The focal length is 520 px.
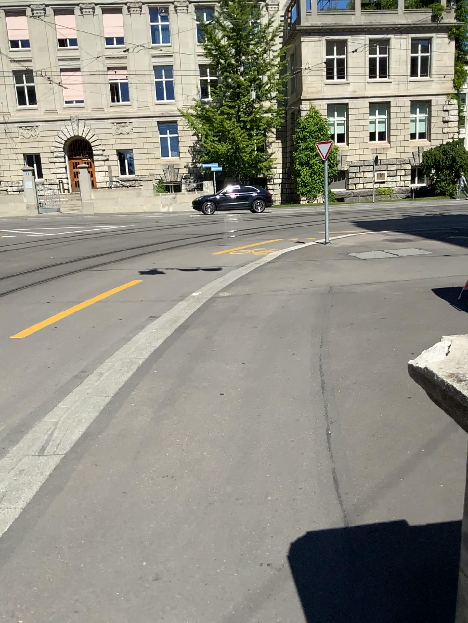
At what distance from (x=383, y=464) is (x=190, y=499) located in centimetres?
96

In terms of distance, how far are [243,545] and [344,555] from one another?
0.39m

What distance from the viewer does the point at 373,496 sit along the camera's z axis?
2.33 m

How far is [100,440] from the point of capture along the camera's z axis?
308cm

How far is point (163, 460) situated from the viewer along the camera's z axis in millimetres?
2781

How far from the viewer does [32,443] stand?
3.08m

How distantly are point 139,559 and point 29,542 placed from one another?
1.73ft

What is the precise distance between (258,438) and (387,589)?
1.22 metres

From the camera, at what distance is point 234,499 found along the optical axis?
93.3 inches

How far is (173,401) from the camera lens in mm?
3541

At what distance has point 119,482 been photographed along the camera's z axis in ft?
8.54

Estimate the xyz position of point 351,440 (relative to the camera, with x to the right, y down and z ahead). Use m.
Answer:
(0.64, 0.72, 2.84)

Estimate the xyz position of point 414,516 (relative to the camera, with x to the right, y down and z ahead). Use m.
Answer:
(0.75, 0.87, 2.18)

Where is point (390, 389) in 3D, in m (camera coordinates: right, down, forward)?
(1.04, 0.54, 3.48)

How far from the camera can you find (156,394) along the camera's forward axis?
3.69m

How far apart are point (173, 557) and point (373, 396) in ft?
6.00

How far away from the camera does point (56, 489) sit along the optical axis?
260 cm
